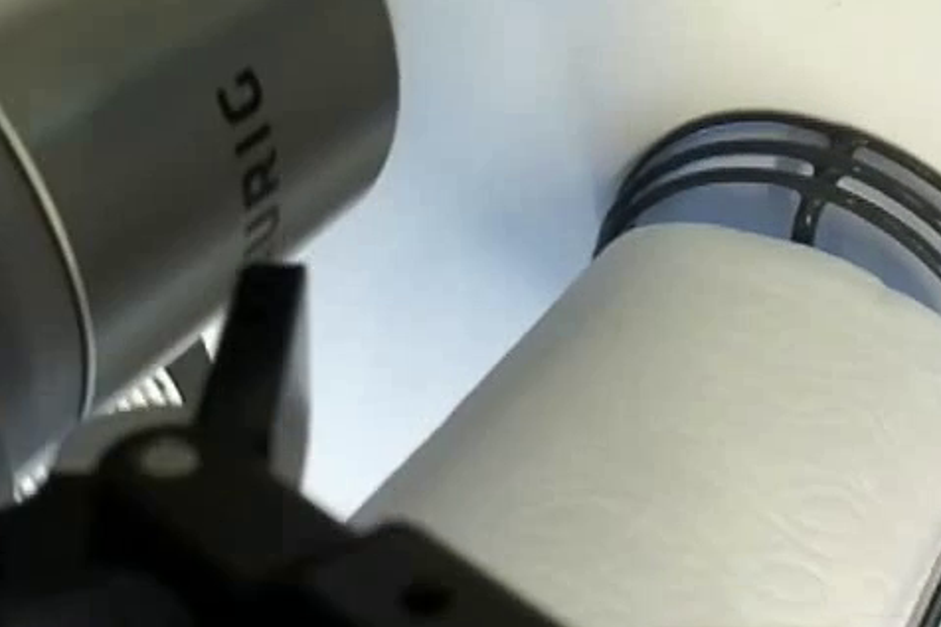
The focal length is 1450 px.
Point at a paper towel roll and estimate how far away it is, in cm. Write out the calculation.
Pixel: (702, 461)
Edges: (517, 349), (936, 567)
Apparent span = √((936 − 517)² + (567 − 349)²) = 472 px
Physical span ≈ 12.8 cm
Distance from the camera = focal length × physical span / apparent span = 1450 × 12.8 / 472 = 39.3 cm
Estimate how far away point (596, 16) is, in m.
0.503
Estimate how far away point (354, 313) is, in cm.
66.4
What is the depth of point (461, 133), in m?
0.566
